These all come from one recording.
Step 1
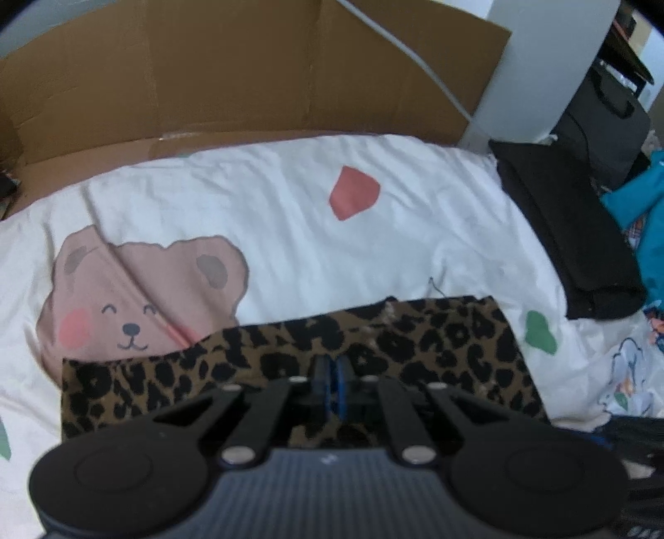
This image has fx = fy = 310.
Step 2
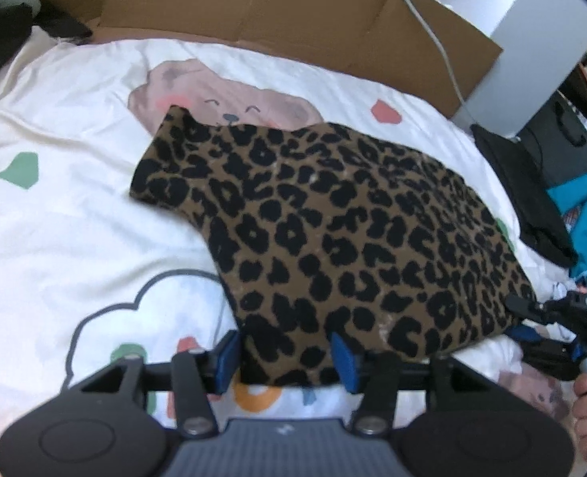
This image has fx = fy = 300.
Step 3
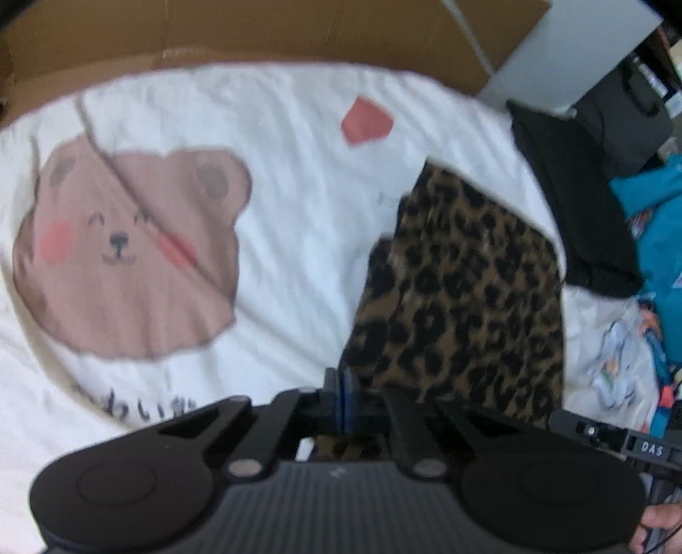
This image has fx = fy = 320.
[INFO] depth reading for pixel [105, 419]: 6 in.
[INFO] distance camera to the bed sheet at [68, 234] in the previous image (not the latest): 6 in.
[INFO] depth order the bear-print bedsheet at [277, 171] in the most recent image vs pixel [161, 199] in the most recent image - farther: The bear-print bedsheet at [277, 171] in the most recent image.
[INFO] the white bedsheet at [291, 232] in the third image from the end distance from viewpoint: 11 in.
